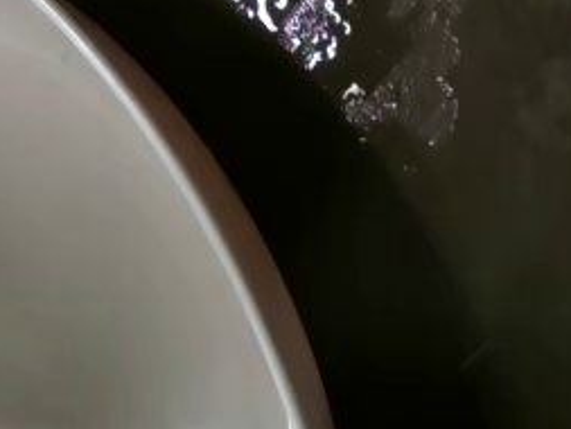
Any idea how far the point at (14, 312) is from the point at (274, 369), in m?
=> 0.056
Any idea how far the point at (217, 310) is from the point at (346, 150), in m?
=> 0.029
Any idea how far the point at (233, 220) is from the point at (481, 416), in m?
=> 0.040
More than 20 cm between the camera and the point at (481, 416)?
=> No.
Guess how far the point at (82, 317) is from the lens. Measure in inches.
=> 4.6
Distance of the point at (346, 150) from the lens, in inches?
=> 3.6
